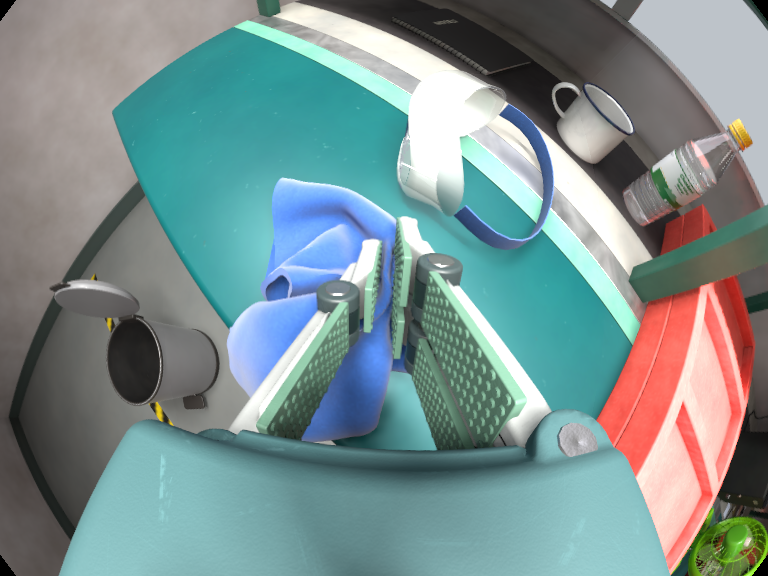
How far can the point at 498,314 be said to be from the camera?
224 mm

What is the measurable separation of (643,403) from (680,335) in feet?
0.268

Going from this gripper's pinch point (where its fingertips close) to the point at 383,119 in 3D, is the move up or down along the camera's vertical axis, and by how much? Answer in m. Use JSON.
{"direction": "up", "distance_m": 0.168}

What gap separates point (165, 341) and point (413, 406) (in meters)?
0.727

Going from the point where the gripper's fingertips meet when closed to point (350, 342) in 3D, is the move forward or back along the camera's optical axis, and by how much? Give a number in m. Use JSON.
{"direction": "back", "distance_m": 0.045}

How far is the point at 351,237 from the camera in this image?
0.212m

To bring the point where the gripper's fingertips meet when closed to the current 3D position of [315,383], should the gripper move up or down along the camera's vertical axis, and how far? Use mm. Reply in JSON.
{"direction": "down", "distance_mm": 43}

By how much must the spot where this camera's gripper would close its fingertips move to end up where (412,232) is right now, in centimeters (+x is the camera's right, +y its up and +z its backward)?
(1.4, 2.0, 2.6)

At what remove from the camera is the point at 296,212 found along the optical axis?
0.207 m

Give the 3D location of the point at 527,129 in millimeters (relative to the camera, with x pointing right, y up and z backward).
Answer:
(157, 174, -247)

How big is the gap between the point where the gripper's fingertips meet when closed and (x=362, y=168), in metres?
0.124

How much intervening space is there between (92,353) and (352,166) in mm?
1523

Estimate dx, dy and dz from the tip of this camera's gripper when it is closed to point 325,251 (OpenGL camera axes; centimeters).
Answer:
(-4.2, 1.5, -1.7)

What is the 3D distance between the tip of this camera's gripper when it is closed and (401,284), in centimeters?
4.9

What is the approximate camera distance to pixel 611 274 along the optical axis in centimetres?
24.8

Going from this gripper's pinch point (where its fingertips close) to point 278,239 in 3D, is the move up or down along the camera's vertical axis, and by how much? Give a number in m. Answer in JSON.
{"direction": "up", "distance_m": 0.028}

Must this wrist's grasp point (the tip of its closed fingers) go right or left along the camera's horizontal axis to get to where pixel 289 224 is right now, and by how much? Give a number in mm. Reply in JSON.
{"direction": "left", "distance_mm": 77}

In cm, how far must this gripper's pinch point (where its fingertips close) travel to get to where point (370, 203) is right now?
5.7

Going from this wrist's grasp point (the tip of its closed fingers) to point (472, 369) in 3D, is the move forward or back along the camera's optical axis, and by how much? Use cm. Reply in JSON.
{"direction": "back", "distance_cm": 10.1}

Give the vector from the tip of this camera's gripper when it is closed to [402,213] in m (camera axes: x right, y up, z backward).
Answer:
(0.014, 0.054, -0.061)
